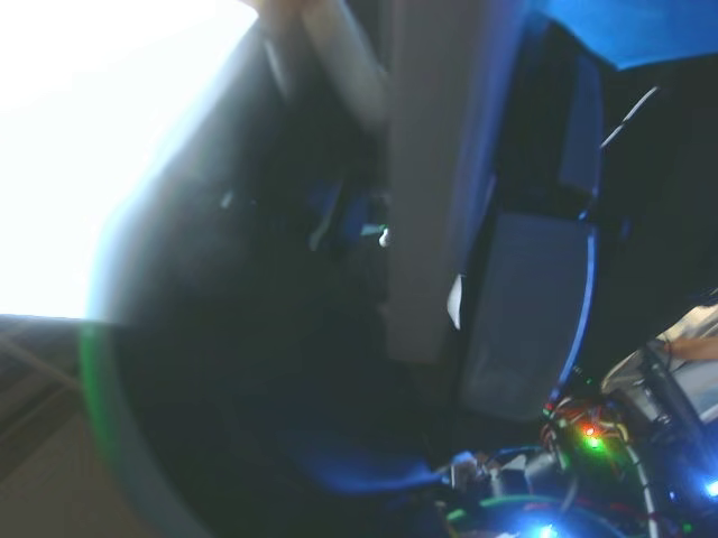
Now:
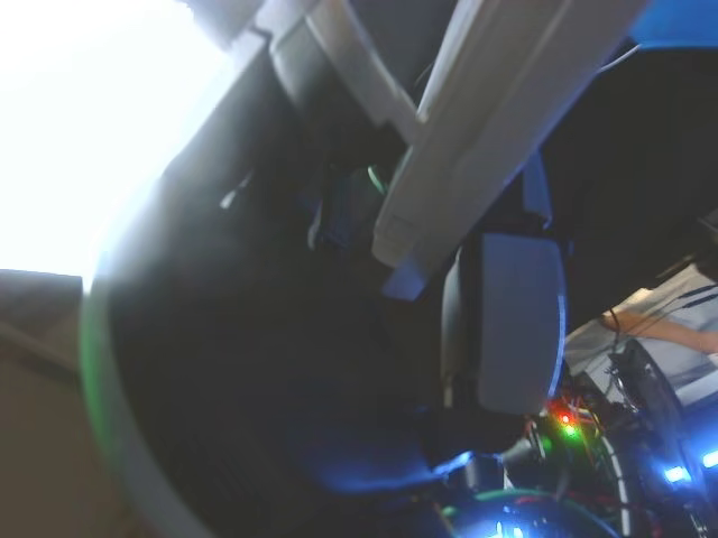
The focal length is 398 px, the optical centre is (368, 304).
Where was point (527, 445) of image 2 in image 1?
[550, 459]
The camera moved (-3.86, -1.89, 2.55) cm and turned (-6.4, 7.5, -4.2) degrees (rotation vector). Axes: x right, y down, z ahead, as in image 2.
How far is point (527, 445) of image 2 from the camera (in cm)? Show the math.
In image 1: (550, 459)
Lens distortion: too large to triangulate
Depth by eye ~ 36.8 cm
